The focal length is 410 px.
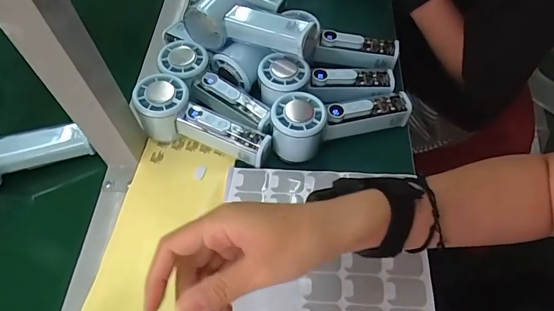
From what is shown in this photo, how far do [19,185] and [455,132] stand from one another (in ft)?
2.137

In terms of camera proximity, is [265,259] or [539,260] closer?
[265,259]

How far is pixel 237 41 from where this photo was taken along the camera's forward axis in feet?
1.564

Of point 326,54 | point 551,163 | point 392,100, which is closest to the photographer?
point 551,163

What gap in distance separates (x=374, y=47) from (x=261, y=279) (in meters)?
0.353

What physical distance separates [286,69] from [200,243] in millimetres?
265

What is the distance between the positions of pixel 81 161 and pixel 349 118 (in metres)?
0.310

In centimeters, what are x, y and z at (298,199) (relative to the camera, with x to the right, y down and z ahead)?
(2.2, 4.5, 42.4)

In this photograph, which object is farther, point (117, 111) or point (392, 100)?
point (392, 100)

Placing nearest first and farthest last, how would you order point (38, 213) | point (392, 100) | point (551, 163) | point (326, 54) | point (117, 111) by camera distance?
point (551, 163) → point (117, 111) → point (392, 100) → point (326, 54) → point (38, 213)

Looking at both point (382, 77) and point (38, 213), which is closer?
point (382, 77)

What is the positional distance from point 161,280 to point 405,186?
182mm

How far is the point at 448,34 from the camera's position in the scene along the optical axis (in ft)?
1.774

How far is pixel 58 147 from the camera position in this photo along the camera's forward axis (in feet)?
1.505

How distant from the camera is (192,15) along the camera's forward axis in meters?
0.470

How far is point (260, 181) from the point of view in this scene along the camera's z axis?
436mm

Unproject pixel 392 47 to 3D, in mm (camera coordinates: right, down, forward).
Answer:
(142, -133, 504)

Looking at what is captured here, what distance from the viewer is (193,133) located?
450mm

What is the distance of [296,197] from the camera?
424 mm

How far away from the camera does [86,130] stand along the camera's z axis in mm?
415

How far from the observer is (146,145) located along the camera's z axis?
1.554 feet

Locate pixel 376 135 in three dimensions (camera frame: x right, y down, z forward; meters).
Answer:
(0.114, -0.024, 0.473)

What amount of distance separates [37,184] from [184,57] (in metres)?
0.226
